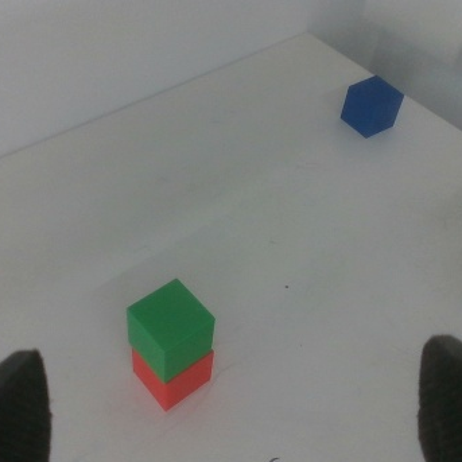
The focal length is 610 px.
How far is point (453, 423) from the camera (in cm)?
10.4
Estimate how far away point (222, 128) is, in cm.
83.4
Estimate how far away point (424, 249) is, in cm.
68.6
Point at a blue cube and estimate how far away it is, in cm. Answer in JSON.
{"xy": [373, 99], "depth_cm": 79.7}
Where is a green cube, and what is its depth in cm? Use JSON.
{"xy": [170, 321], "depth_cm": 47.0}
